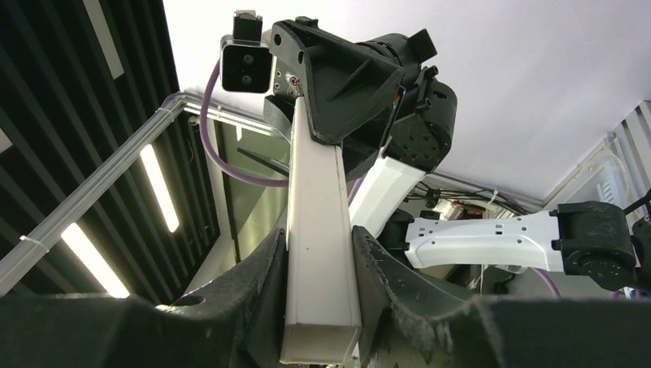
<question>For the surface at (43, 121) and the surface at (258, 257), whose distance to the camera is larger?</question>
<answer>Of the pair the surface at (43, 121) and the surface at (258, 257), the one farther out is the surface at (43, 121).</answer>
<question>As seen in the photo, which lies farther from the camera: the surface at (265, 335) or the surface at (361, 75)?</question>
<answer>Of the surface at (265, 335) and the surface at (361, 75), the more distant from the viewpoint is the surface at (361, 75).</answer>
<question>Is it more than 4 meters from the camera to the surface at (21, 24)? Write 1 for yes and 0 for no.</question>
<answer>0</answer>
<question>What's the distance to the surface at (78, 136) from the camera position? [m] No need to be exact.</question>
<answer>The distance between the camera and the surface at (78, 136) comes out to 1.9 meters.</answer>
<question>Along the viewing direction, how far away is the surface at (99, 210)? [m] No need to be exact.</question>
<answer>The distance between the lens and the surface at (99, 210) is 2.3 meters.</answer>
